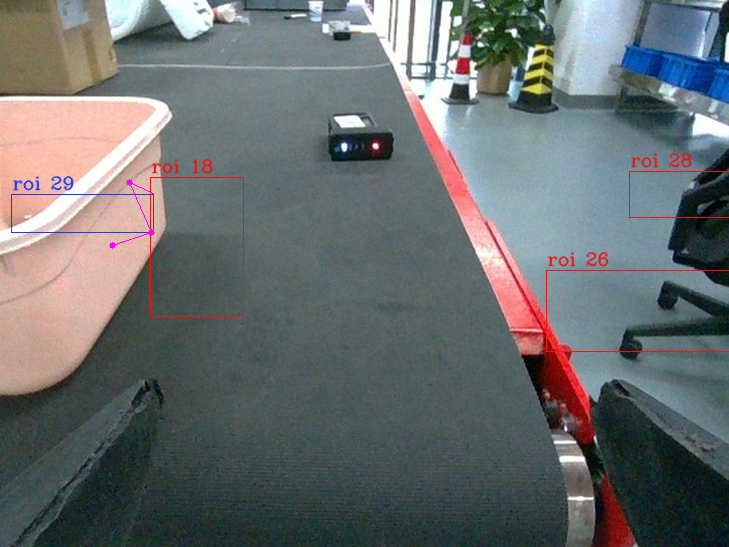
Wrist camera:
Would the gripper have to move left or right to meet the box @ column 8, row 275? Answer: Left.
